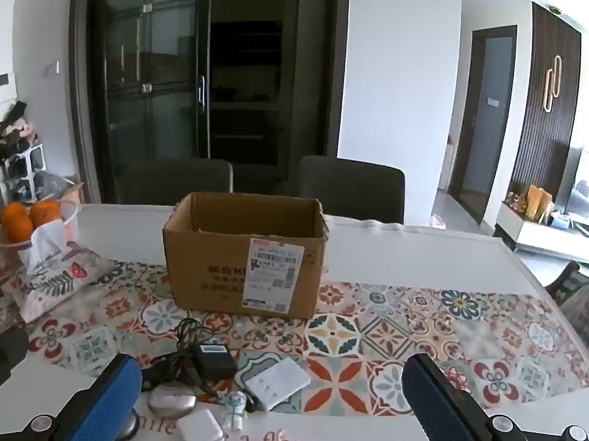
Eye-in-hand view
**Question:** If told to leave out the narrower object, which of the silver oval case at (171,401) or the open cardboard box at (246,255) would you keep?
**Answer:** the open cardboard box

**Question:** Suppose the picture is rotated 270 degrees clockwise. Is the white charger then in the bottom or top half?
**Answer:** bottom

**Question:** Two boxes are each made to snugly fit one item, the open cardboard box at (246,255) or the silver oval case at (171,401). Which box is made for the silver oval case at (171,401), the smaller box or the bigger box?
**Answer:** the smaller box

**Question:** After the wrist spins the camera 180 degrees about its viewing axis, where does the silver oval case at (171,401) appear, left or right?
**Answer:** right

**Question:** After a horizontal flip of this frame, like a selfie preview, where would the white charger appear: left or right?
**Answer:** right

